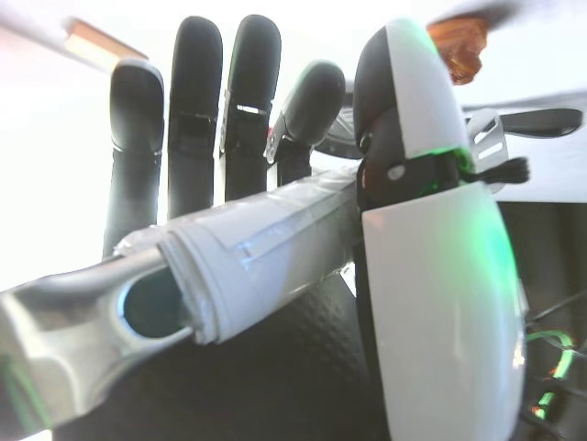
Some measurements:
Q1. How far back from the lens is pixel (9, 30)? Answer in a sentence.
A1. Pixel (9, 30) sits about 9.7 inches away.

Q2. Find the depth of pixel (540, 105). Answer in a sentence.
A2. That's 9.1 inches.

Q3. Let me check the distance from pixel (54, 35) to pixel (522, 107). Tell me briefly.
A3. Estimated: 16.5 inches.

